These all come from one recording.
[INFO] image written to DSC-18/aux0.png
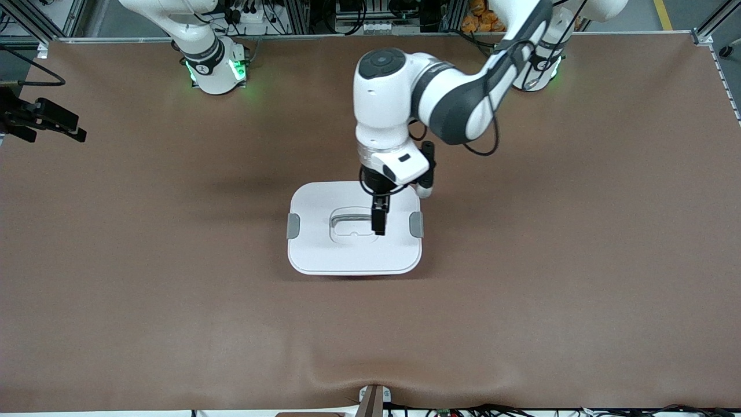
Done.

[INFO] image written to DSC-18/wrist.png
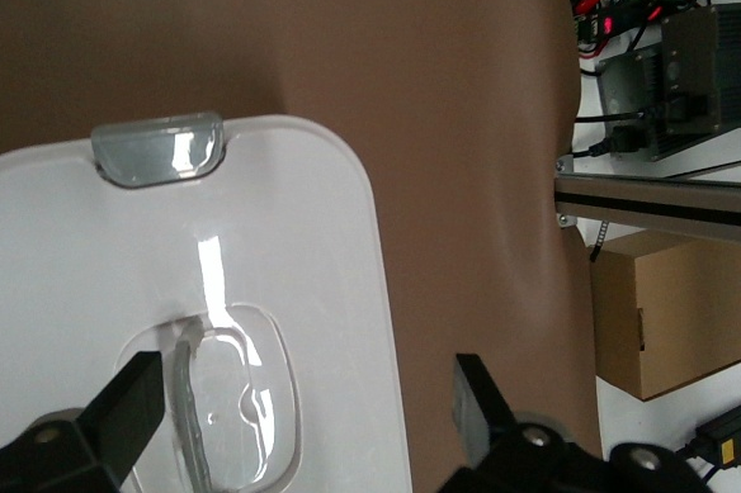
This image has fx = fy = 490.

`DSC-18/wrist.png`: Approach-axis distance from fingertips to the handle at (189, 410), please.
0.095 metres
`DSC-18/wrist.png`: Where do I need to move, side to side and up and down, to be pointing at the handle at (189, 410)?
left: 0.071 metres / down: 0.064 metres
